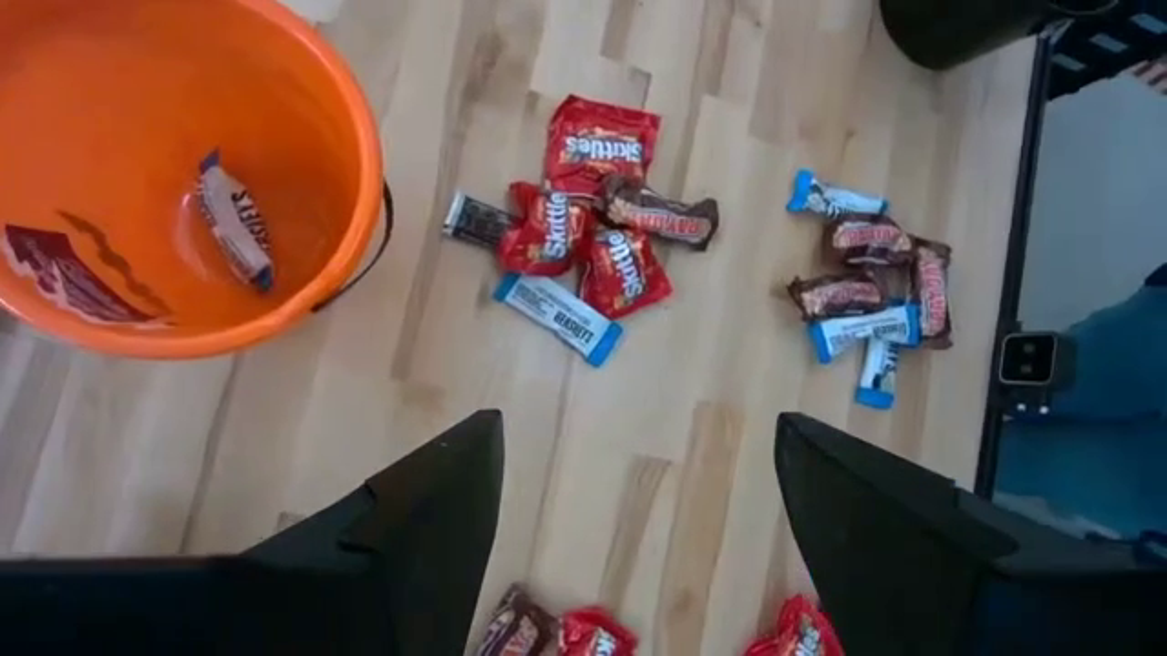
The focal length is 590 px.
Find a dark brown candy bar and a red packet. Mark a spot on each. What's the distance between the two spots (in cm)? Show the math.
Dark brown candy bar: pixel (639, 208), depth ≈ 42.1 cm
Red packet: pixel (602, 135), depth ≈ 42.8 cm
Difference in the image plane ≈ 6.0 cm
Depth difference = 42.8 − 42.1 = 0.7 cm
Distance = √(difference in the image plane² + depth difference²) = √(6.0² + 0.7²) = 6.0 cm
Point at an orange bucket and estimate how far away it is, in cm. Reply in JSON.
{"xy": [148, 82], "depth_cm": 29.1}
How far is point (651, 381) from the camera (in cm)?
43.9
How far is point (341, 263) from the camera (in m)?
0.260
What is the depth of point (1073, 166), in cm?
171.5
